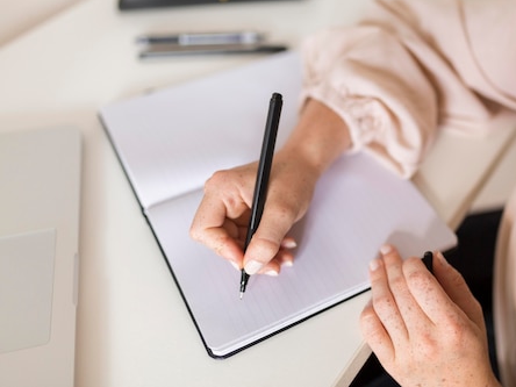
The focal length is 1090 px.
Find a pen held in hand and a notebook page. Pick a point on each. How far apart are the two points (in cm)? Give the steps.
Pen held in hand: at (263, 174), depth: about 79.9 cm
Notebook page: at (317, 260), depth: about 81.1 cm
Offset across the image: about 7.5 cm
Depth offset = 81.1 - 79.9 = 1.2 cm
Straight-line distance = sqrt(offset across the image^2 + depth offset^2) = sqrt(7.5^2 + 1.2^2) = 7.6 cm
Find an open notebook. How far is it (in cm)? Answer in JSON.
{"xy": [226, 141], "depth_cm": 88.2}
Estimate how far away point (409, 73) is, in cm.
90.8
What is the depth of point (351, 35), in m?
0.932
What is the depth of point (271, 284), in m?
0.794
